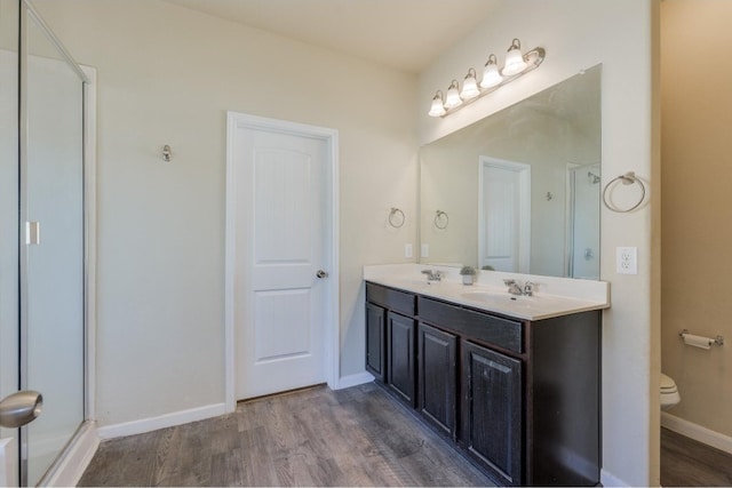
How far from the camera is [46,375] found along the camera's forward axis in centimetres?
158

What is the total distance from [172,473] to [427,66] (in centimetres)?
327

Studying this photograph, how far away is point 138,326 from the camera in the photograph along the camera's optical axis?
200 centimetres

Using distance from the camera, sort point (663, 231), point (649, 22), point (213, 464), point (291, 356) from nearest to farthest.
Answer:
1. point (649, 22)
2. point (213, 464)
3. point (663, 231)
4. point (291, 356)

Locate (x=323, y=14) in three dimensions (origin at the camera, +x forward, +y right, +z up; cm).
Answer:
(217, -28, 152)

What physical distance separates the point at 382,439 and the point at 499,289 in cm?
116

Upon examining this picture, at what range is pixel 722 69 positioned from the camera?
1.81 metres

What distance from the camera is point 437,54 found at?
2.63m

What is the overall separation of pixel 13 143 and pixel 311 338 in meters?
2.00

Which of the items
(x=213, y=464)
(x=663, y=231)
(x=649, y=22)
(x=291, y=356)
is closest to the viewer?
(x=649, y=22)

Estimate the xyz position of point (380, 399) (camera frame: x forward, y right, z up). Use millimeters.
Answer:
(2434, 106, -1150)

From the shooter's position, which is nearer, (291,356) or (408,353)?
(408,353)

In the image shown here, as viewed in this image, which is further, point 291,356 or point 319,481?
point 291,356

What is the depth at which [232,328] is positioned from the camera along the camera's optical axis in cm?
224

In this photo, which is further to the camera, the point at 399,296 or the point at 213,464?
the point at 399,296

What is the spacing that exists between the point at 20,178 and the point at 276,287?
148cm

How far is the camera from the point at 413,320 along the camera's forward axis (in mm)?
2096

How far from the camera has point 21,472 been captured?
1214mm

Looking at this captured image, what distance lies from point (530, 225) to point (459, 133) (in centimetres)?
93

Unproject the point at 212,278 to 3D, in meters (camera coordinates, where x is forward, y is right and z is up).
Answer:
(2.19, -1.02, -0.23)

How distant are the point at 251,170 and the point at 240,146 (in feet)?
0.58

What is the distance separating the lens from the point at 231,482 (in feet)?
5.23

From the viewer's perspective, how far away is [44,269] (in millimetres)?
1573
